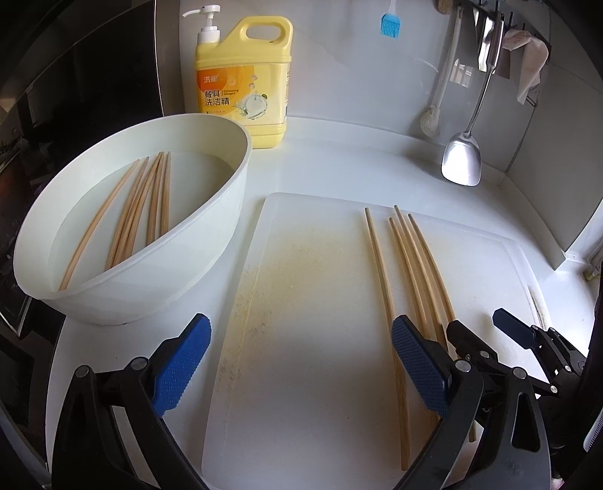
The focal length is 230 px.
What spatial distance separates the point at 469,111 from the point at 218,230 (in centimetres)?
50.1

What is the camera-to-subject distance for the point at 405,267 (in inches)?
7.77

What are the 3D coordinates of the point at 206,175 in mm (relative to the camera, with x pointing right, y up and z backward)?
(-112, 90, -246)

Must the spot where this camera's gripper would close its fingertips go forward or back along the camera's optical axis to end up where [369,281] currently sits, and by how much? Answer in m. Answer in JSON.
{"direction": "forward", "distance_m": 0.055}

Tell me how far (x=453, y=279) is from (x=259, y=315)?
185mm

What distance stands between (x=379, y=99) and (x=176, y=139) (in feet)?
1.131

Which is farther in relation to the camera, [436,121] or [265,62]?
[436,121]

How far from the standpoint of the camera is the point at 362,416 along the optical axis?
0.386 ft

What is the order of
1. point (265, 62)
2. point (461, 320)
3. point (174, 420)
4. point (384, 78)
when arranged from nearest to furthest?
1. point (174, 420)
2. point (461, 320)
3. point (265, 62)
4. point (384, 78)

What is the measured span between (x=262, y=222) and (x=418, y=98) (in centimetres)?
37.3

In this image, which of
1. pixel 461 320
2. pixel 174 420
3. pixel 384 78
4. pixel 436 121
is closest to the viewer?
pixel 174 420

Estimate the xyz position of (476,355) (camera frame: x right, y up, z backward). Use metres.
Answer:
(0.112, -0.067, -0.106)

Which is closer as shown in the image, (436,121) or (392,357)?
(392,357)

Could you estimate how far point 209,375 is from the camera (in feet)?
0.441

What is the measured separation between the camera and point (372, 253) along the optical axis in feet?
0.673

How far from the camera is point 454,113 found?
31.9cm

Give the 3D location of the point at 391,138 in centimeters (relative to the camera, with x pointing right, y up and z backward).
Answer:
(17.0, 21.5, -37.8)

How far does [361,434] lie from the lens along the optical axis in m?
0.109

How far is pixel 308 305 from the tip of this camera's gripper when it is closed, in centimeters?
3.8

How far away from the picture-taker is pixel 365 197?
279 millimetres

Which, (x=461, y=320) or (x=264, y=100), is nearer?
(x=461, y=320)

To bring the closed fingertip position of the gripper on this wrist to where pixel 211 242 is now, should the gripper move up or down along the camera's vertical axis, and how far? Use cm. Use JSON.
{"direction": "up", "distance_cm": 4.2}

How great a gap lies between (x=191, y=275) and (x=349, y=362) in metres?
0.129

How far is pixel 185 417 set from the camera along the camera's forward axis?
0.112 m

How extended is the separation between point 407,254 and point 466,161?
0.280m

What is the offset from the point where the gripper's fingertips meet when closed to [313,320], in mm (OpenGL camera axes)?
(9, -14, -30)

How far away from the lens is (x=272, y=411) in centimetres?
11.8
